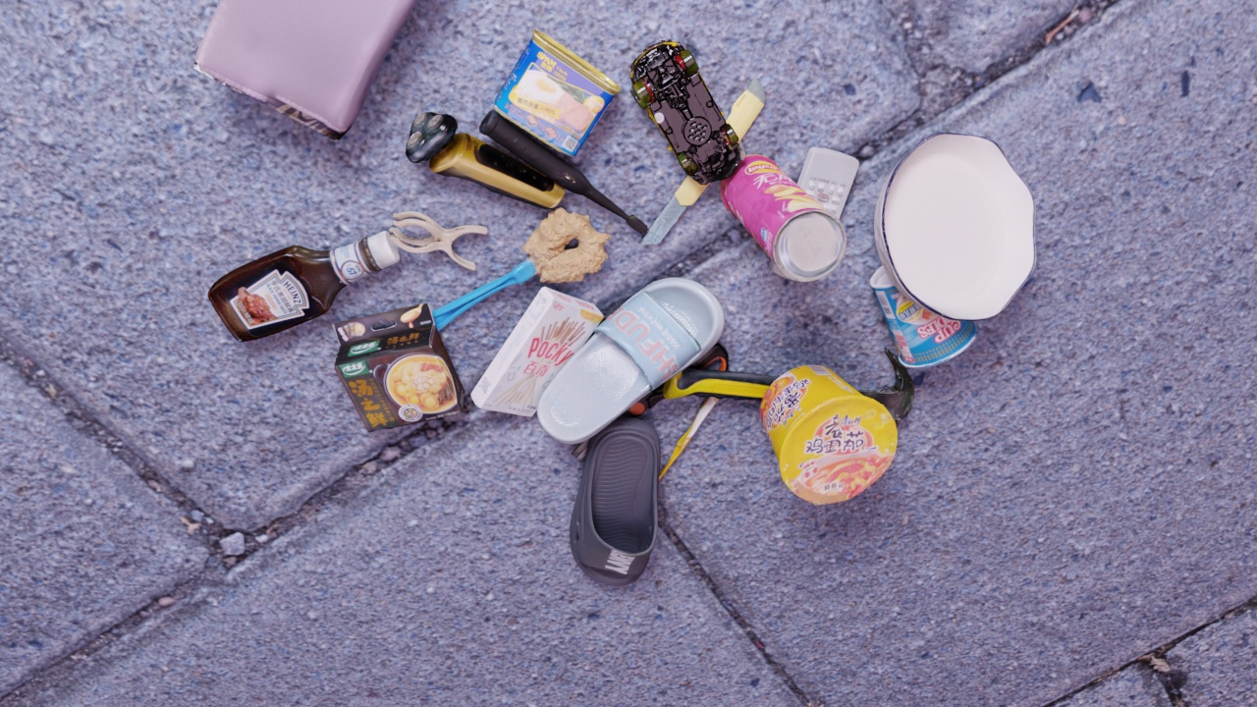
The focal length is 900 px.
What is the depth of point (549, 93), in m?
0.872
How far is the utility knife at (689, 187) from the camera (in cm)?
97.1
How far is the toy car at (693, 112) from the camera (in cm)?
93.2
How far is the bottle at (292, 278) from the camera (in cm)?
95.7
